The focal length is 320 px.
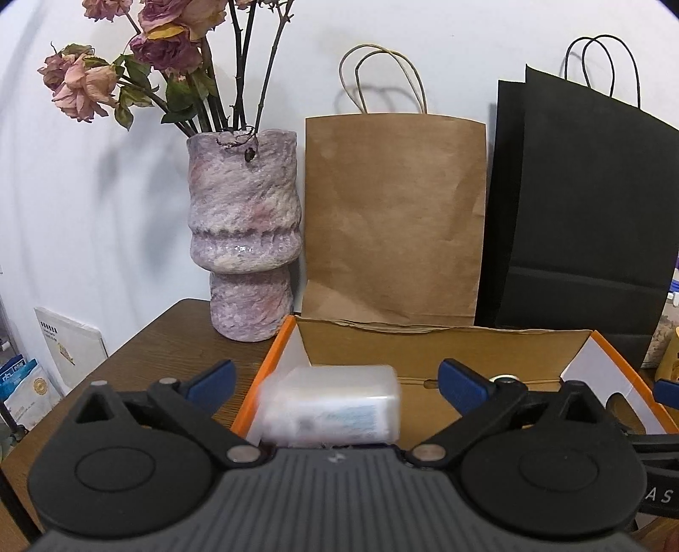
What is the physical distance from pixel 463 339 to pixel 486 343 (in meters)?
0.025

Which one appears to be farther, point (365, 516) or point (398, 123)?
point (398, 123)

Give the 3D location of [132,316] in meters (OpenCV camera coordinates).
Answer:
(-0.432, 0.068, 0.562)

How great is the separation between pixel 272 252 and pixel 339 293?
0.097m

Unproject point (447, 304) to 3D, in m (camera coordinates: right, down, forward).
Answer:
(0.120, 0.023, 0.333)

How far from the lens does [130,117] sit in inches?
9.54

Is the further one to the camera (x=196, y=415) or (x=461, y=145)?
(x=461, y=145)

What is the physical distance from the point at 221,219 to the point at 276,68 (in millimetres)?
226

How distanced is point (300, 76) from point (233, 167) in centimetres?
17.4

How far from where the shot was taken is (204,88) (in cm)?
24.6

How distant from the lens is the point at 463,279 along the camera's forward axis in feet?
1.066

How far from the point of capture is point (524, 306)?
28.0cm

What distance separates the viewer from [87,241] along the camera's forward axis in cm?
51.9

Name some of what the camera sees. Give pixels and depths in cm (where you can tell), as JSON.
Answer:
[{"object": "blurred translucent white container", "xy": [331, 408]}, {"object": "brown paper bag", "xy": [395, 212], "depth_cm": 32.3}, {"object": "mottled pink vase", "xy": [244, 238], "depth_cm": 30.8}]

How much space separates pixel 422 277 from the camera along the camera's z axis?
0.331m

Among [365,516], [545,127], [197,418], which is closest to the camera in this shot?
[365,516]

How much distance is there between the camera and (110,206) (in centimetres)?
47.3

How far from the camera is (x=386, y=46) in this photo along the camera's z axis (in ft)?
1.006
